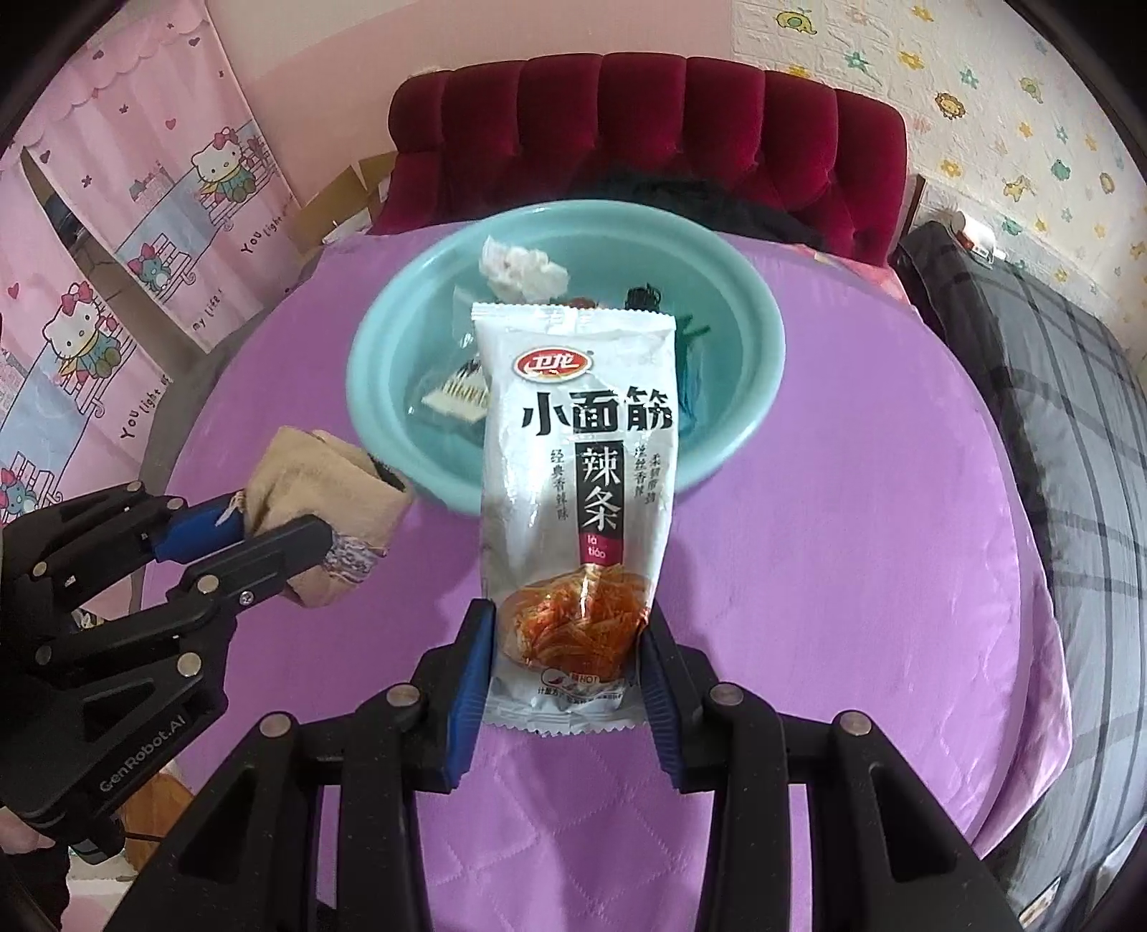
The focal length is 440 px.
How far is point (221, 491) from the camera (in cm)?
31.3
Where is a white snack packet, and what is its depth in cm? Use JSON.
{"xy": [579, 467], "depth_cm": 11.7}
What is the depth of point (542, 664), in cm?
10.4
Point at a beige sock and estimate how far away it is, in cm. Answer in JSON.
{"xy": [308, 474], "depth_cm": 11.7}
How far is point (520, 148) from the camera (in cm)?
77.2
